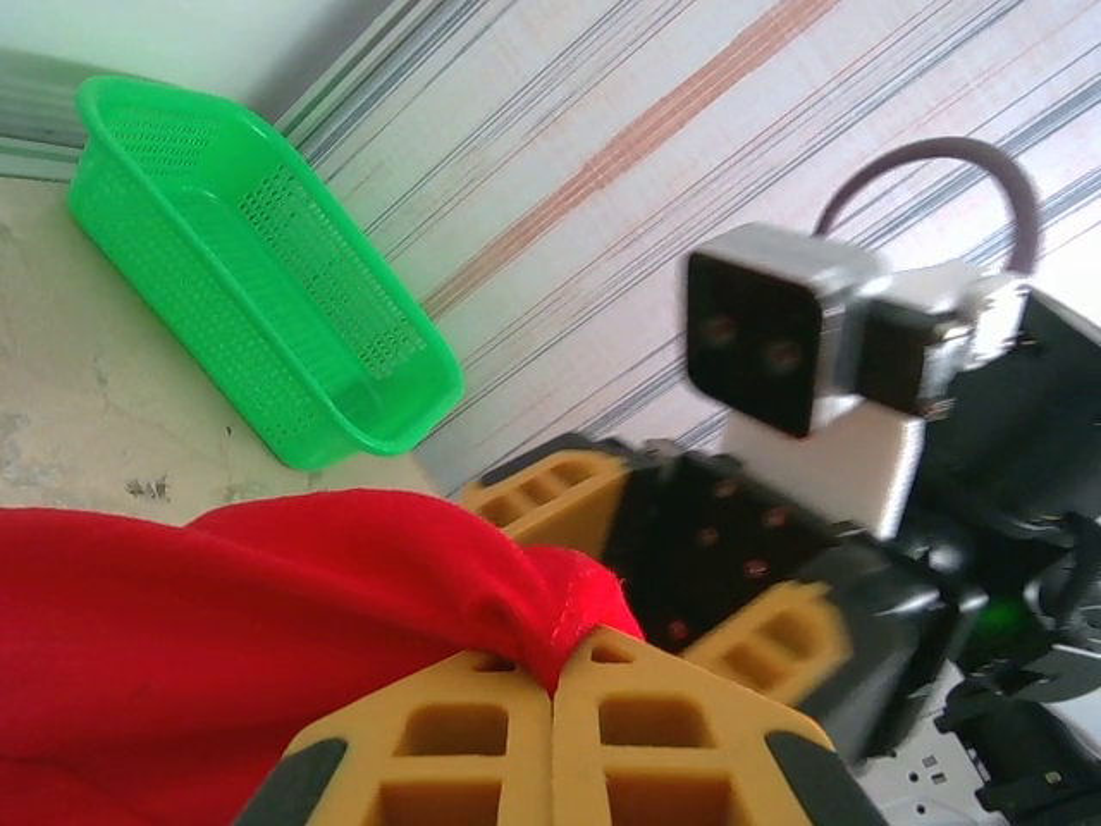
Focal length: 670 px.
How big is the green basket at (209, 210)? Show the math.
Real size ~ 36.9 cm
Edge pixels: (95, 78), (409, 448)
Apparent size = sqrt((409 - 95)**2 + (448 - 78)**2) = 485 px
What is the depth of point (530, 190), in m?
0.743
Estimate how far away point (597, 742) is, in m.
0.062
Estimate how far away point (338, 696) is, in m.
0.101
